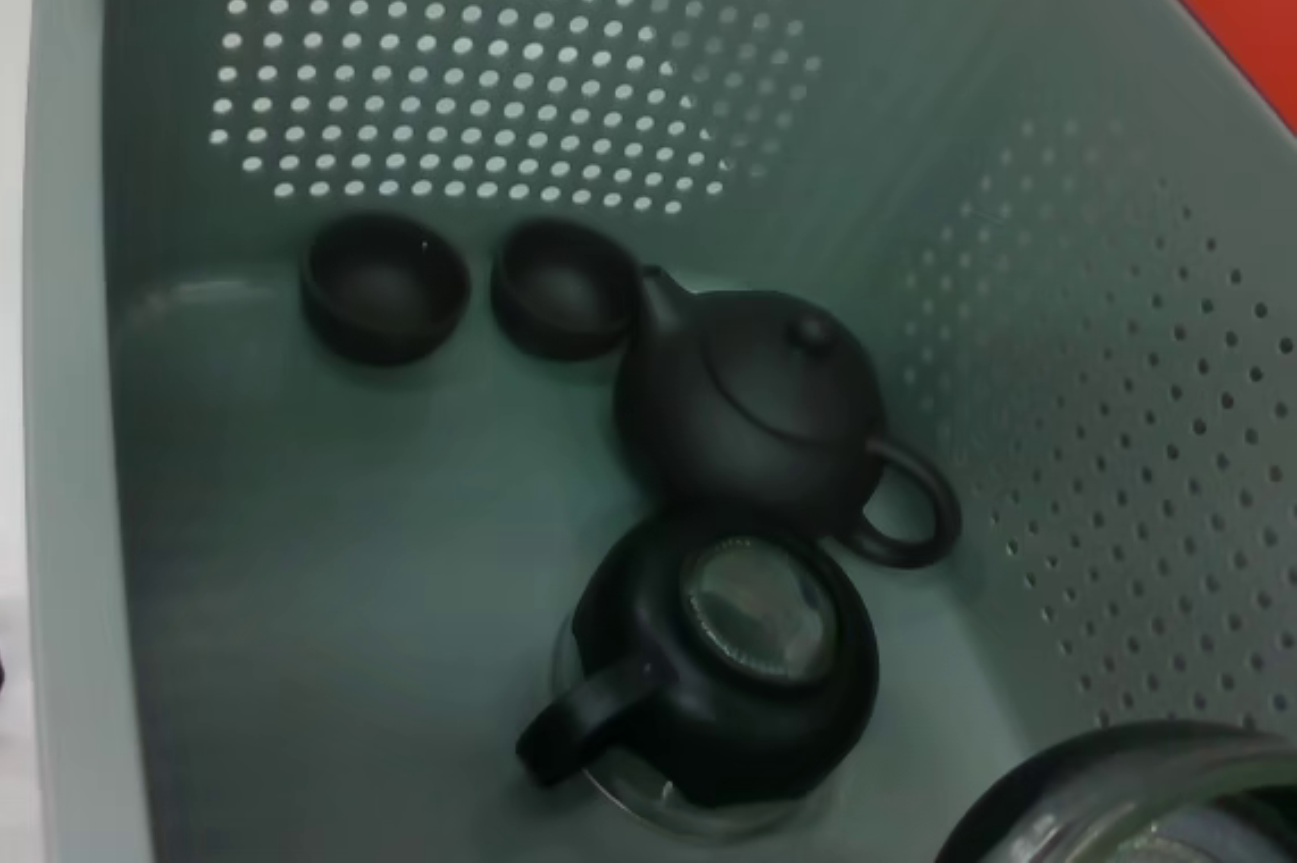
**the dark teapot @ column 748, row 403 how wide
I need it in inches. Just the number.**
2.4

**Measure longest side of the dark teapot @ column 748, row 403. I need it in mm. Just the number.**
88

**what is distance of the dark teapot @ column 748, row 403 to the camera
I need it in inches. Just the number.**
14.9

